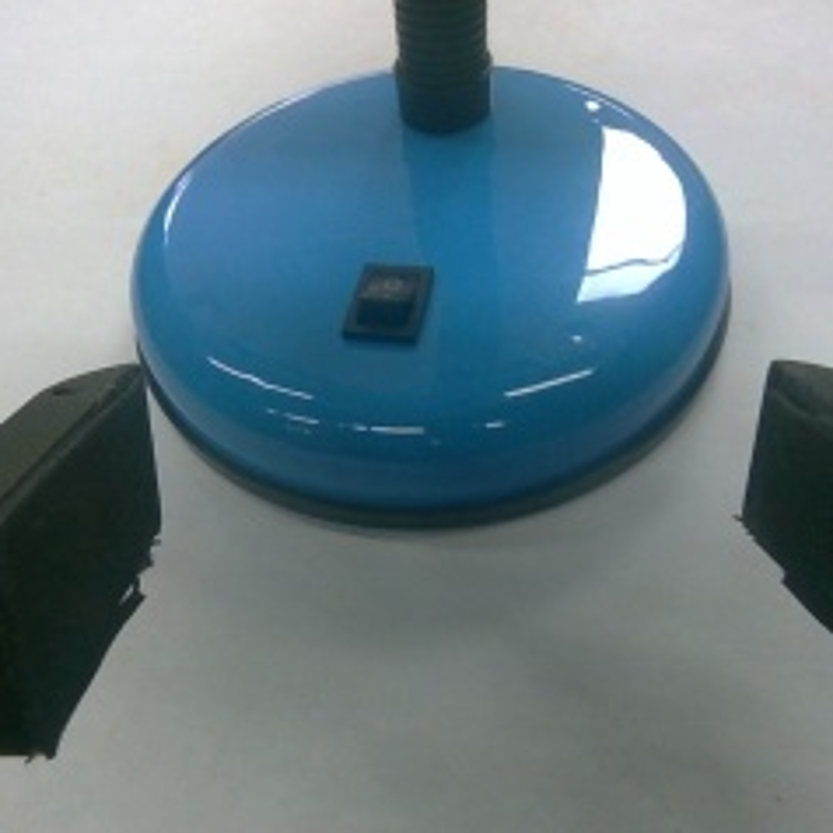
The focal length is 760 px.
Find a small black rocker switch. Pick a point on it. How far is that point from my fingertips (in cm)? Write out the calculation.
Where the fingertips would meet: at (457, 456), depth ≈ 11.2 cm
Small black rocker switch: at (386, 299), depth ≈ 15.2 cm
Forward = object depth − fingertip depth = 15.2 − 11.2 = 4.0 cm
Right of the fingertips ≈ -1.1 cm
Down from the fingertips ≈ -2.9 cm
Total distance = √(forward² + right² + down²) = √(4.0² + (-1.1)² + (-2.9)²) = 5.1 cm
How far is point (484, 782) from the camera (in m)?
0.119
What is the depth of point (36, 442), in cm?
7.7
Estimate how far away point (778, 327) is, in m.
0.175
